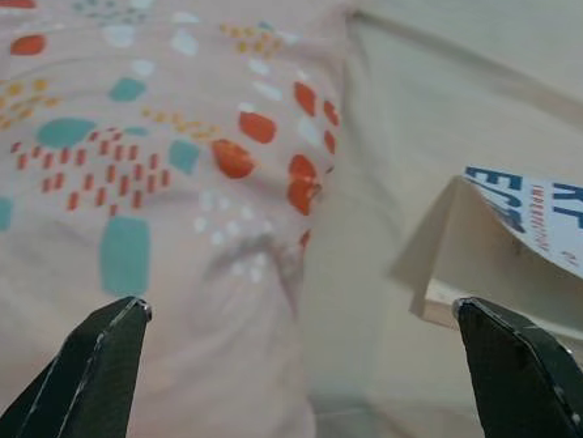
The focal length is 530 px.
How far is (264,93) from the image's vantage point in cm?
36.8

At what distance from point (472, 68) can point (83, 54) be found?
408 mm

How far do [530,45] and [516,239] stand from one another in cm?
32.8

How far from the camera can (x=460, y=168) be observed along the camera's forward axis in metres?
0.45

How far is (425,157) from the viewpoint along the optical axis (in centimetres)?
46.5

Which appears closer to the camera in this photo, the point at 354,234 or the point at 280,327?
the point at 280,327

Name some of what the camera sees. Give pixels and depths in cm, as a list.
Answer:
- pillow (64, 148): 25.6 cm
- book (577, 258): 32.8 cm

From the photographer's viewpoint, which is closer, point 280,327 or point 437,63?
point 280,327

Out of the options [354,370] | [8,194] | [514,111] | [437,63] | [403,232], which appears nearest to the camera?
[8,194]

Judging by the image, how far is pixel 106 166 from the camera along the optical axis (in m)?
0.25

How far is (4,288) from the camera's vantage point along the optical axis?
224 millimetres

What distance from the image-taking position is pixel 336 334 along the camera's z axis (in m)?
0.34

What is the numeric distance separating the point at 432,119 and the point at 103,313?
1.491ft

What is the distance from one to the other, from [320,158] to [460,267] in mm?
119

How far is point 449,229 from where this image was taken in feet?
1.28

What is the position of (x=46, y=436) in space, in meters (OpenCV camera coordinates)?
(-0.032, 0.028, 0.068)

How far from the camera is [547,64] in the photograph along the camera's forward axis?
56.8cm

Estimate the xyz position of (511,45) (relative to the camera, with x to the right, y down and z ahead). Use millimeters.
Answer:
(243, -192, 605)
